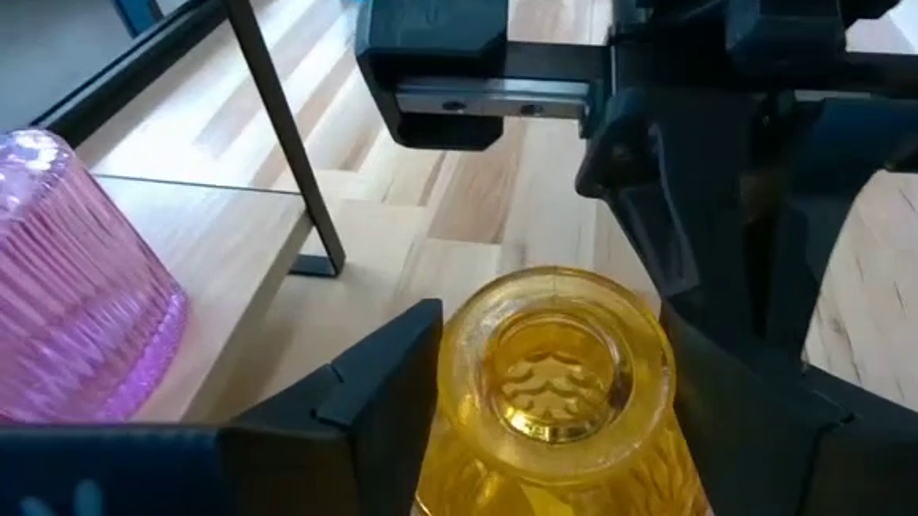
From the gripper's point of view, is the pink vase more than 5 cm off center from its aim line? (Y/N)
Y

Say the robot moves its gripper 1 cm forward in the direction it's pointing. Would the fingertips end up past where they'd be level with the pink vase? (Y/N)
N

